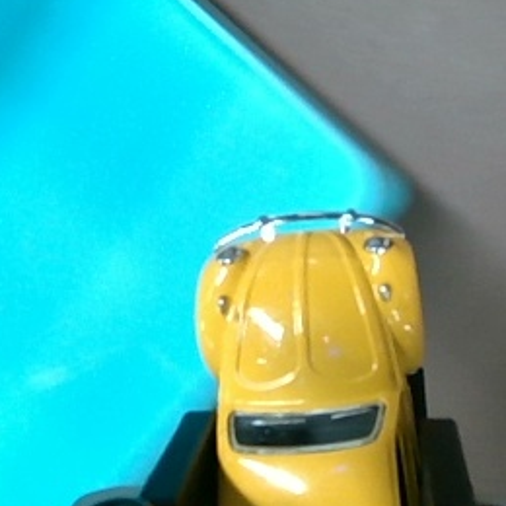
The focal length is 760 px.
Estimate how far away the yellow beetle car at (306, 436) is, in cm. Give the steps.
True size ≈ 3.9 cm
Opposite edges: (219, 440), (416, 432)
Apparent size = √((416 - 219)² + (440 - 432)²) = 197 px
Depth = focal length · true size / apparent size = 760 · 3.9 / 197 = 15.0 cm
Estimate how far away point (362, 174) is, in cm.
26.4
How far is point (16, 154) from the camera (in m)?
0.417
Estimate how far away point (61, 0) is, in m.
0.409
